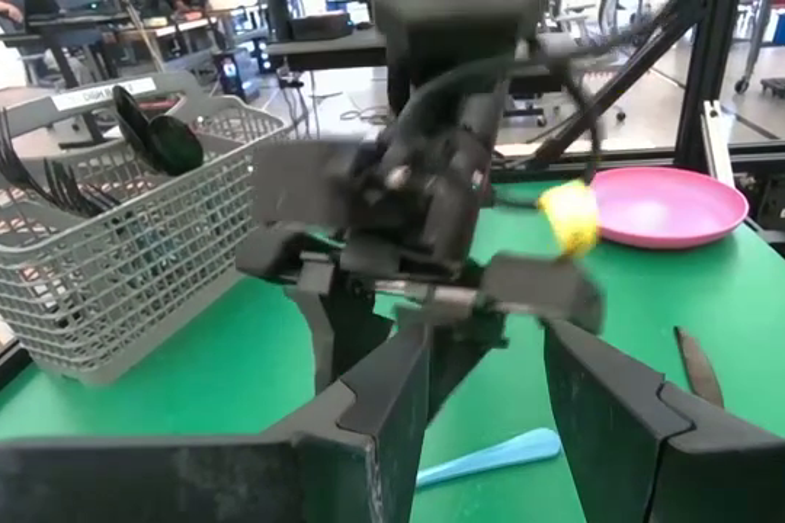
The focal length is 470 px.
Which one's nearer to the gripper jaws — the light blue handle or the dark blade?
The light blue handle
